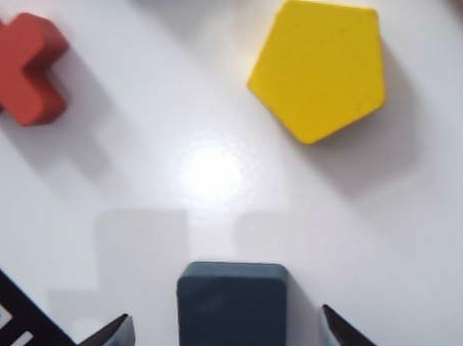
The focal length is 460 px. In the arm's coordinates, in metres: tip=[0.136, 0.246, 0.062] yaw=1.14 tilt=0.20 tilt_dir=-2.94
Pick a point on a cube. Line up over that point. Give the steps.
Cube: pixel (231, 315)
Spot straight below the gripper: (224, 323)
Offset right in the picture ≈ 0.001 m
Offset up in the picture ≈ 0.004 m
Picture right, in the arm's axes = (cos(yaw), sin(yaw)) = (cos(1.14), sin(1.14)) = (0.418, 0.909)
Picture up, in the arm's axes = (-sin(yaw), cos(yaw)) = (-0.909, 0.418)
Move = offset right · picture right + offset up · picture up = 0.001 · (0.418, 0.909) + 0.004 · (-0.909, 0.418) = (-0.003, 0.003) m
Target = tip + move = (0.136, 0.246) + (-0.003, 0.003) = (0.133, 0.249) m
Distance to move = √((-0.003)² + 0.003²) = 0.004 m
Lined up before the move (within 0.02 m)? 0.004 < 0.02, so yes
